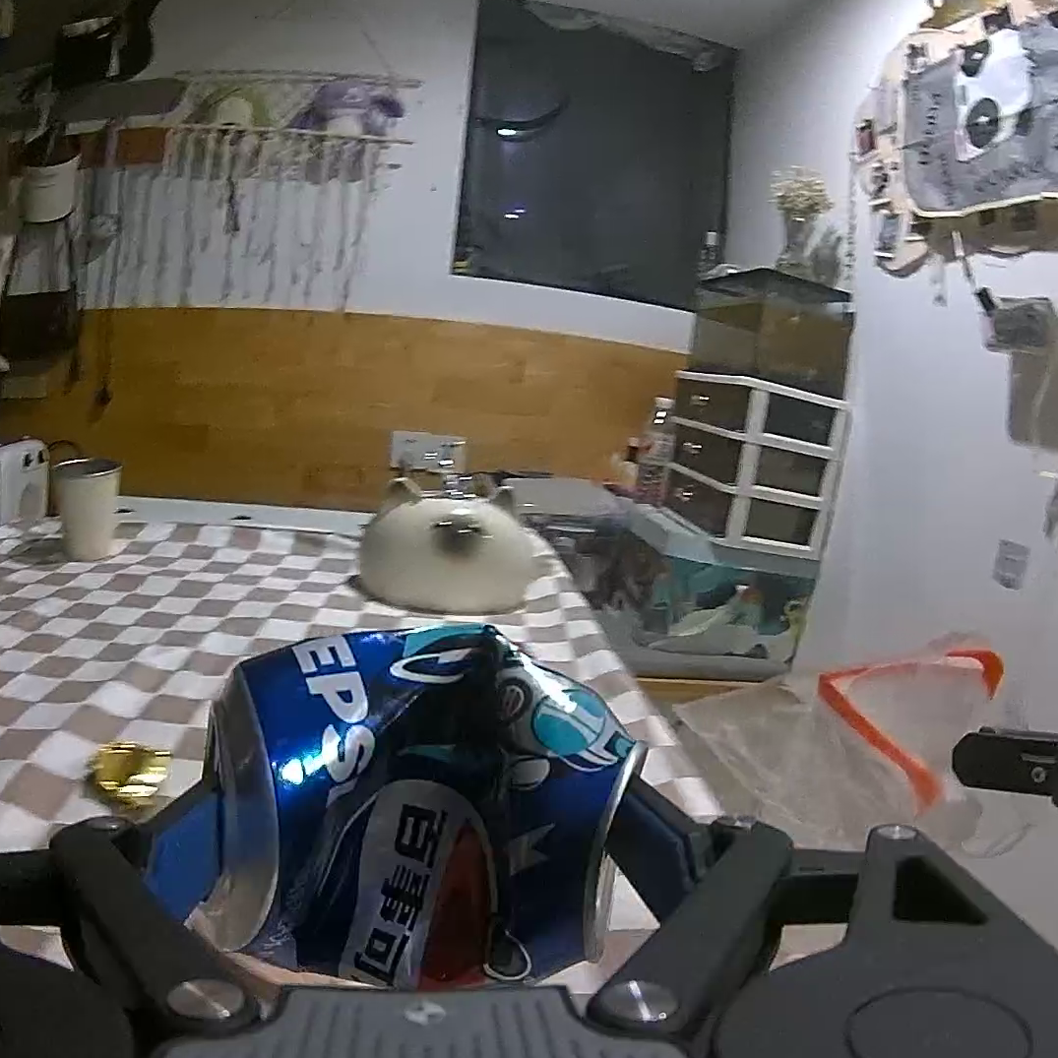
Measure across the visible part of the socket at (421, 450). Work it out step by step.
Actual size ≈ 17.7 cm
Opposite edges: (390, 450), (466, 452)
Apparent size = √((466 − 390)² + (452 − 450)²) = 76 px
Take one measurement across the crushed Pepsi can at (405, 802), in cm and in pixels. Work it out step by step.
Actual size ≈ 6.9 cm
Opposite edges: (217, 785), (610, 822)
Apparent size = √((610 − 217)² + (822 − 785)²) = 395 px
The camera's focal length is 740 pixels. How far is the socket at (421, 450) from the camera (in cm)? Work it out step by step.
Distance = focal length × actual size / apparent size = 740 × 17.7 / 76 = 172.3 cm
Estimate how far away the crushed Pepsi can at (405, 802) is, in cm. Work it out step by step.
Distance = focal length × actual size / apparent size = 740 × 6.9 / 395 = 12.9 cm
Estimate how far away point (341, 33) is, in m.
1.352
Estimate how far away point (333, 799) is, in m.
0.122
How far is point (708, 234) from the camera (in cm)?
160.1
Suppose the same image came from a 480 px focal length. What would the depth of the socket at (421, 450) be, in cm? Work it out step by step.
Distance = focal length × actual size / apparent size = 480 × 17.7 / 76 = 111.8 cm
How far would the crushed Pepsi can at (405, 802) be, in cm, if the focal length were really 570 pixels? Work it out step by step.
Distance = focal length × actual size / apparent size = 570 × 6.9 / 395 = 10.0 cm
